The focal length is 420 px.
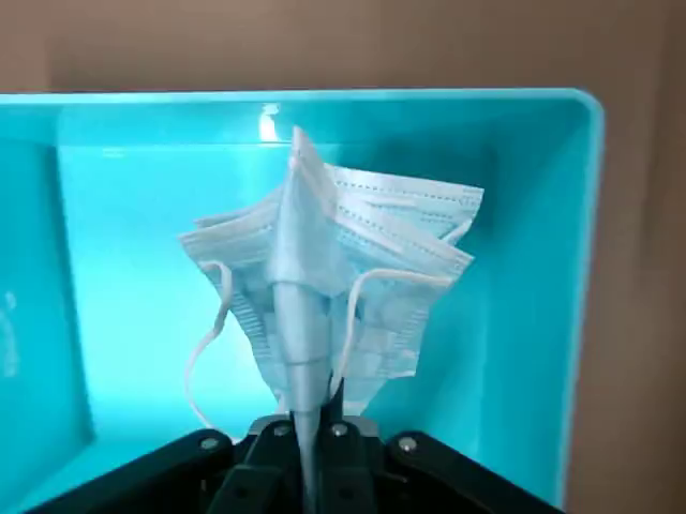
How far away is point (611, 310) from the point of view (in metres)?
0.282

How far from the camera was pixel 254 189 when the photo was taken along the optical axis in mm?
279

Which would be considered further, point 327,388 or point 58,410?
point 58,410

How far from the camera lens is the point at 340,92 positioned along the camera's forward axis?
177 mm

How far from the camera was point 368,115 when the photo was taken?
0.202 metres

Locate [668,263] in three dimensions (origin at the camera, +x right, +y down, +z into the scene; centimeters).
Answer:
(21.6, 0.1, 27.5)

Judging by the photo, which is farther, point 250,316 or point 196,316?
point 196,316

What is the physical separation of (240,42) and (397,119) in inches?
4.99

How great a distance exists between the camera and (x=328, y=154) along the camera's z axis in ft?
0.893

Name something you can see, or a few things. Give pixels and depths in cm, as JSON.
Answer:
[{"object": "blue box", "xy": [584, 214], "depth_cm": 17.2}, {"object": "used mask", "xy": [323, 290], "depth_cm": 12.9}]

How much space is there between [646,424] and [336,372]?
28.5 cm

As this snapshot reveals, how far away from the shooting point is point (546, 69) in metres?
0.258

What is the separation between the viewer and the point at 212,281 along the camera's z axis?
146mm

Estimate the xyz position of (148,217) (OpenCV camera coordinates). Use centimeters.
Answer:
(-13.6, -3.1, 28.6)

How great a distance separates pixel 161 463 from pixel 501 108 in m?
0.186

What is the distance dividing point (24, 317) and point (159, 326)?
3.20 inches

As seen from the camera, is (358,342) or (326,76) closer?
(358,342)

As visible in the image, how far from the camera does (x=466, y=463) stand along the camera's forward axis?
0.314ft
